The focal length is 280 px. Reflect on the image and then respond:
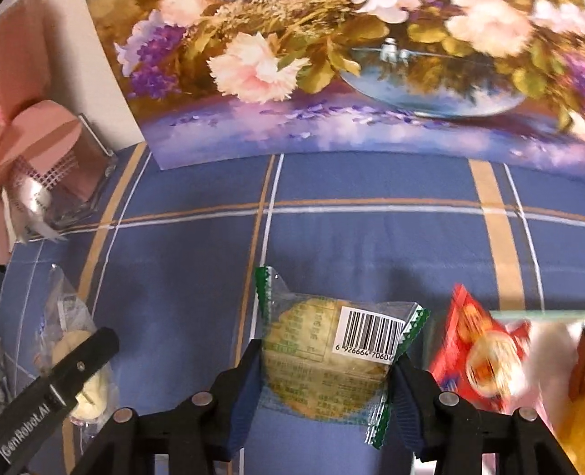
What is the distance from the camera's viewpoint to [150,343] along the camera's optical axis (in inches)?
8.48

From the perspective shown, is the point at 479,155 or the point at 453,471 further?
the point at 479,155

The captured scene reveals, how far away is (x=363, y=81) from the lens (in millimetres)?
206

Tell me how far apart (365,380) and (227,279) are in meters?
0.160

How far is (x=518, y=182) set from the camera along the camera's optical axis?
21.2 centimetres

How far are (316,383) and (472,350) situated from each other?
0.302 feet

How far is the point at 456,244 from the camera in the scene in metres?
0.198

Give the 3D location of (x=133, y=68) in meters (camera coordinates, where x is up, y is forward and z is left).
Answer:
(0.175, 0.211, 0.163)

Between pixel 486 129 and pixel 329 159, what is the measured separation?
0.523 feet

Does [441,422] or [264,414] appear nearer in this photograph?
[441,422]

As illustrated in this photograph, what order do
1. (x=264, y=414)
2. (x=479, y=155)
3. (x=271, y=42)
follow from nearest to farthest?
(x=264, y=414) → (x=271, y=42) → (x=479, y=155)

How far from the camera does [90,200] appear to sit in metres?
0.329

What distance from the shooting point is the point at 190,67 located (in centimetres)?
21.3

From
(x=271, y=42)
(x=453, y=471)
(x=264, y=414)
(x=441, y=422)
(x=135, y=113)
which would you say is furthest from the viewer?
(x=135, y=113)

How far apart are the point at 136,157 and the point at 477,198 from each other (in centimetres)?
43.4

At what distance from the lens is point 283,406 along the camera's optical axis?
96 mm

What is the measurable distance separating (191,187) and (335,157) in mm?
157

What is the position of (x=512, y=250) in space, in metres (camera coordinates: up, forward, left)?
(-0.005, 0.183, -0.185)

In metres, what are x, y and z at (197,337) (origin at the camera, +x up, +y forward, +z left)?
(-0.079, 0.209, 0.079)

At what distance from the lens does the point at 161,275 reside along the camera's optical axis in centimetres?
24.6

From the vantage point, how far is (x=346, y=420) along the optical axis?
0.091 meters

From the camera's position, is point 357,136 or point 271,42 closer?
point 271,42

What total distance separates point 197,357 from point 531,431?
21.9 centimetres
